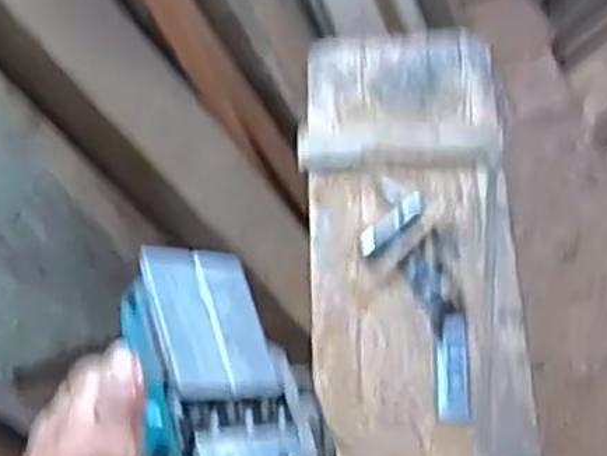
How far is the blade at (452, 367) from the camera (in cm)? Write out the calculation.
Edges: (451, 311), (453, 424)
Actual size ~ 9.7 cm
Apparent size = sqrt((453 - 451)**2 + (424 - 311)**2) = 113 px
Focal length ~ 890 px
Distance = focal length * actual size / apparent size = 890 * 9.7 / 113 = 76.4 cm
